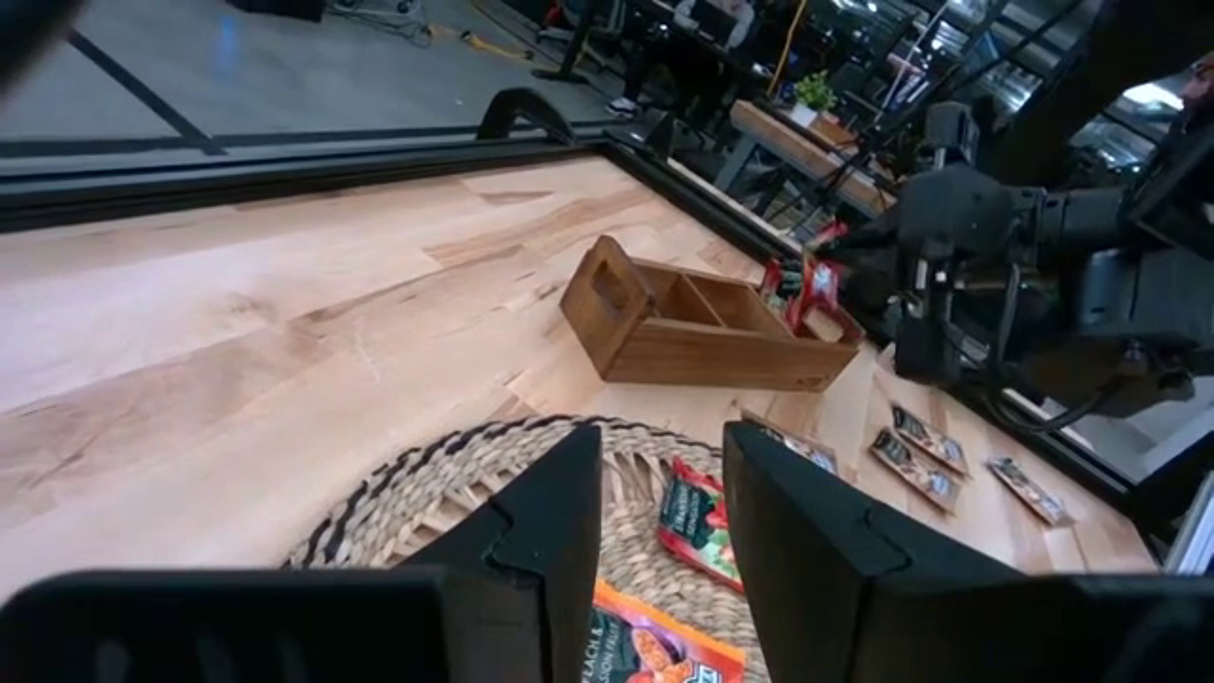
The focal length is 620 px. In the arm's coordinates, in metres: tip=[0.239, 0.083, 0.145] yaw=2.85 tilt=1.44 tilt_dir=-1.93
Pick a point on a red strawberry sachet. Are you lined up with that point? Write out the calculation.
Red strawberry sachet: pixel (693, 518)
Spot straight below the gripper: below the image
Offset right in the image ≈ 0.101 m
Offset up in the image ≈ 0.145 m
Image right, in the arm's axes = (cos(yaw), sin(yaw)) = (cos(2.85), sin(2.85)) = (-0.958, 0.287)
Image up, in the arm's axes = (-sin(yaw), cos(yaw)) = (-0.287, -0.958)
Move = offset right · image right + offset up · image up = 0.101 · (-0.958, 0.287) + 0.145 · (-0.287, -0.958) = (-0.138, -0.110) m
Target = tip + move = (0.239, 0.083) + (-0.138, -0.110) = (0.101, -0.027) m
Length of the move = √((-0.138)² + (-0.110)²) = 0.176 m
Lined up (within 0.02 m)? 0.176 ≥ 0.02, so no
